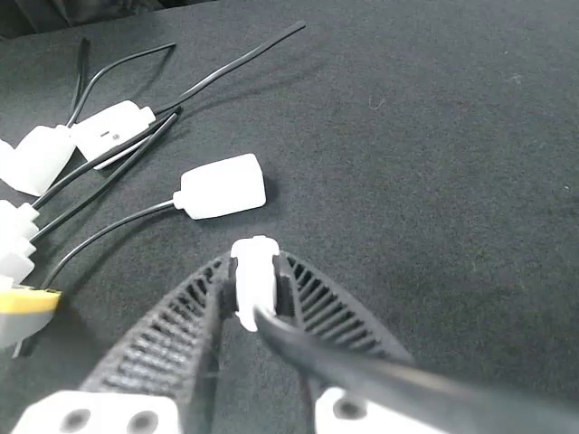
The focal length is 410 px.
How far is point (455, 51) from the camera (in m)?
0.292
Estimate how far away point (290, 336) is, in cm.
9.0
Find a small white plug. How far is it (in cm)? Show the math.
Pixel: (228, 185)
Opposite edges: (174, 198), (263, 178)
Span in the image = sqrt((263 - 174)**2 + (198 - 178)**2) = 91 px
Physical span ~ 5.7 cm
Depth = focal length * physical span / span in the image = 410 * 5.7 / 91 = 25.7 cm
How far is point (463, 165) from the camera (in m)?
0.240
